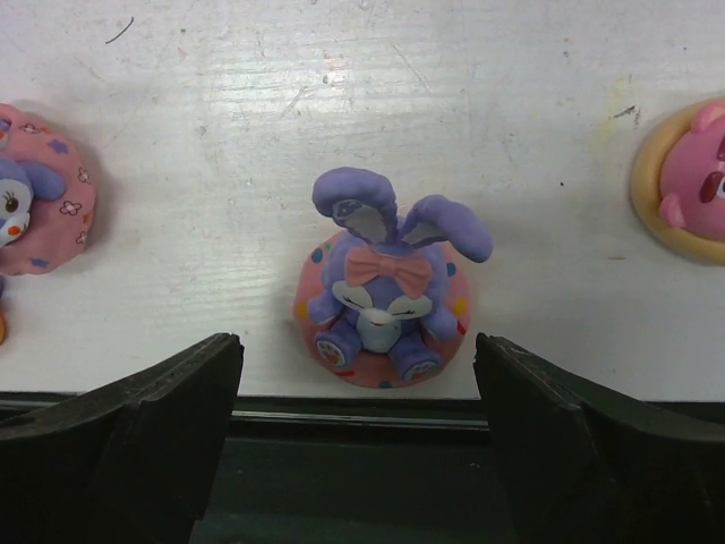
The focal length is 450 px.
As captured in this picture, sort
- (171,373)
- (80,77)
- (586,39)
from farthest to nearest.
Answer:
(80,77)
(586,39)
(171,373)

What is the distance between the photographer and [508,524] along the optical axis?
18.3 centimetres

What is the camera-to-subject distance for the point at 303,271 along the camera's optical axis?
15.7cm

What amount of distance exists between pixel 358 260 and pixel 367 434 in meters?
0.101

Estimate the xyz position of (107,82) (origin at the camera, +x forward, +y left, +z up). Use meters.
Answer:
(0.164, 0.094, 0.070)

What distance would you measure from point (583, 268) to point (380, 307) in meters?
0.084

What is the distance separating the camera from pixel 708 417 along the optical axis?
0.537 ft

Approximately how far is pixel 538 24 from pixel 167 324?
0.176 m

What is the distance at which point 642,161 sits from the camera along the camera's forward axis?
14.2cm

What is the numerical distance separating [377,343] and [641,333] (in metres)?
0.099

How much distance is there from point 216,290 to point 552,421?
0.429ft

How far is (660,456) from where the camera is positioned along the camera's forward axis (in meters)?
0.060

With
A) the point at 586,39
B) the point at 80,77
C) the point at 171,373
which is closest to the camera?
the point at 171,373

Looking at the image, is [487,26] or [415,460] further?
[415,460]

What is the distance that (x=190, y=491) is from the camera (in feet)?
0.332

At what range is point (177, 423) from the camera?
0.308 ft

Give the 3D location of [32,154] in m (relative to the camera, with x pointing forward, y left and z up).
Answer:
(0.149, 0.111, 0.039)

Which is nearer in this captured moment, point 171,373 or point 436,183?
point 171,373

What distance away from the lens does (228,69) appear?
0.519 feet

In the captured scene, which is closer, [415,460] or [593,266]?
[593,266]

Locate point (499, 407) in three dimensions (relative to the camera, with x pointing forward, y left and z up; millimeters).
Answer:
(120, -37, -37)

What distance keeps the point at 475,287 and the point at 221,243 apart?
9.8 centimetres

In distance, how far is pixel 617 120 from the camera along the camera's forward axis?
0.147 metres
